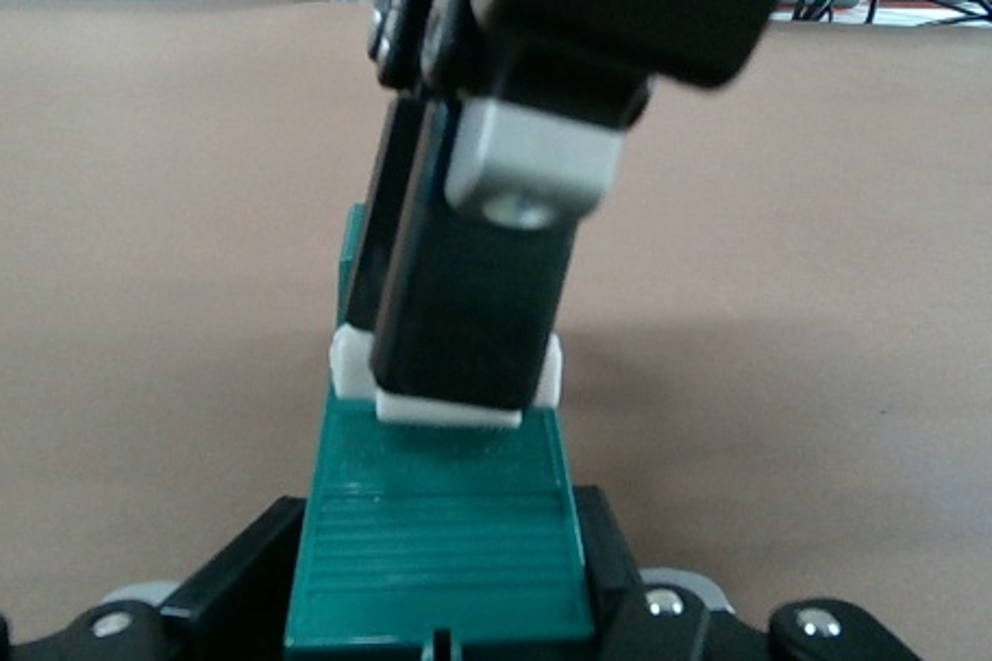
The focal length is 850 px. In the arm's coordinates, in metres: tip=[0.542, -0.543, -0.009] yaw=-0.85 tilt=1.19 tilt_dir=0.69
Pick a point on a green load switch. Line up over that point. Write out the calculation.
Green load switch: at (436, 553)
Where the gripper would land: (439, 530)
Offset right in the picture ~ 0.001 m
Offset up in the picture ~ -0.031 m
Picture right, in the arm's axes = (cos(yaw), sin(yaw)) = (cos(-0.85), sin(-0.85)) = (0.660, -0.751)
Picture up, in the arm's axes = (-sin(yaw), cos(yaw)) = (0.751, 0.660)
Move = offset right * picture right + offset up * picture up = 0.001 * (0.660, -0.751) + (-0.031) * (0.751, 0.660) = (-0.023, -0.021) m
Target = tip + move = (0.542, -0.543) + (-0.023, -0.021) = (0.519, -0.564) m
Distance to move = sqrt((-0.023)**2 + (-0.021)**2) = 0.031 m
Lined up to begin with (within 0.02 m)? 0.031 >= 0.02, so no
